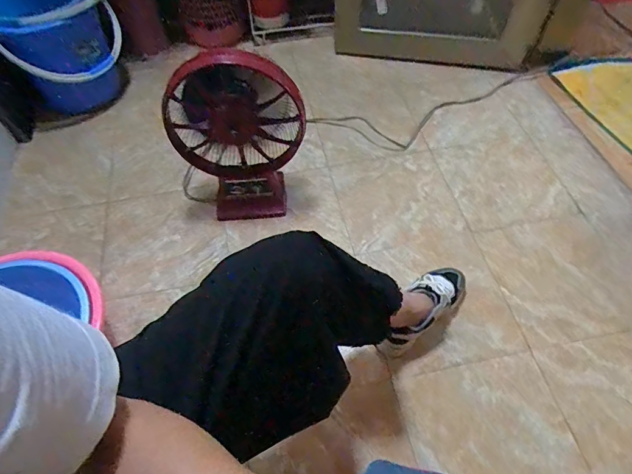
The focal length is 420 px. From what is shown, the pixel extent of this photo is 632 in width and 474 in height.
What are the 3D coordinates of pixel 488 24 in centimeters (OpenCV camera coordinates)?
(54.8, -67.6, 132.9)

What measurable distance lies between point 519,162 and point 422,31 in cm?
58.3

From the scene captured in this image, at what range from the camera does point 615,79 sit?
1281 millimetres

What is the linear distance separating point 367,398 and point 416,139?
726mm

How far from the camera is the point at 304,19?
4.615 ft

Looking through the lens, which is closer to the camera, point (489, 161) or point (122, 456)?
point (122, 456)

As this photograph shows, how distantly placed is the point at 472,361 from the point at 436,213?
0.375m

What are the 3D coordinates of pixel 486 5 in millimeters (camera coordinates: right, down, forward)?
(525, -712, 1282)

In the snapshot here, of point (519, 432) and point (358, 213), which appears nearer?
point (519, 432)

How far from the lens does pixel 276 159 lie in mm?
1016

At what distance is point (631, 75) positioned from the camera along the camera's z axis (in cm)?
126.0

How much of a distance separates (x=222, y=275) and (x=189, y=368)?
117mm

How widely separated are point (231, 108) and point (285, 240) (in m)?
0.465

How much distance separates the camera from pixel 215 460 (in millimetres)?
323

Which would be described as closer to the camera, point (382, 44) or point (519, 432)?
point (519, 432)

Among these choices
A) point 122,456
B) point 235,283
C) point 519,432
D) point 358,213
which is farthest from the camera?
point 358,213

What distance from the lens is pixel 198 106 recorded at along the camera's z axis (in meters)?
0.858

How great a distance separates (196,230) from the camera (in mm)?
1060

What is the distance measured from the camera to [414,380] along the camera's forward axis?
839 millimetres

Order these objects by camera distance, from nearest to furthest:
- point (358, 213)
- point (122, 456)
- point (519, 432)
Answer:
1. point (122, 456)
2. point (519, 432)
3. point (358, 213)

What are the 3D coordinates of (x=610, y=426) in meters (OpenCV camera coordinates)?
(0.540, 0.346, 0.763)

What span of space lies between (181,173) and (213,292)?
2.356 ft

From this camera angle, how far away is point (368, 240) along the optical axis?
102.3 centimetres
